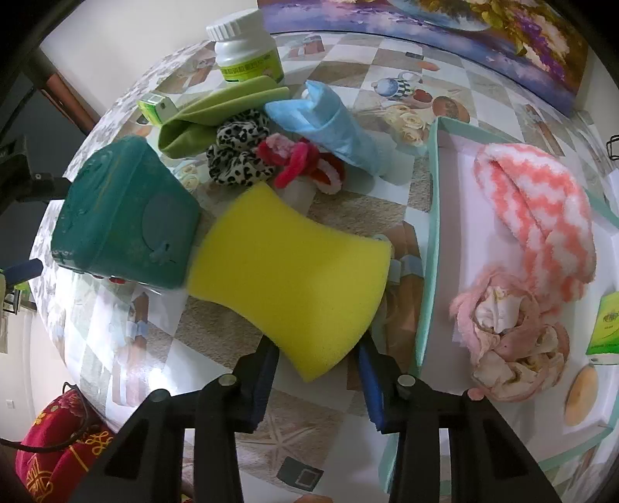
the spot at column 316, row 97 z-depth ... 9 cm
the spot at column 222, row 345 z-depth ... 14 cm
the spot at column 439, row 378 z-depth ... 11 cm
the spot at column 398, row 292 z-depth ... 13 cm
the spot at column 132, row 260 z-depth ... 10 cm
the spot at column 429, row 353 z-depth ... 12 cm
